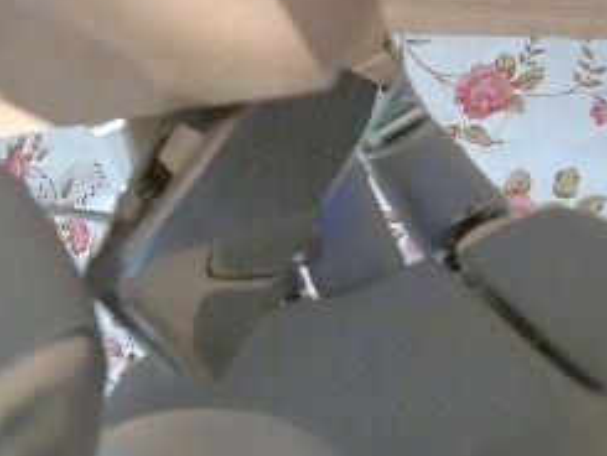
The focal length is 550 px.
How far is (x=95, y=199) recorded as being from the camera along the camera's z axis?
61.5 centimetres

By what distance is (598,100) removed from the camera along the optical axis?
1.549 ft

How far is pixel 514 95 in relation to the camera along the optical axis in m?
0.492

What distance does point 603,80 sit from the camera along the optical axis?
18.73 inches

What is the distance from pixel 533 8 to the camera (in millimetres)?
467

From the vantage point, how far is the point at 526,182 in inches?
18.50

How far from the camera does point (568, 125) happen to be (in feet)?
1.552

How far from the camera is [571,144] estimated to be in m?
0.469
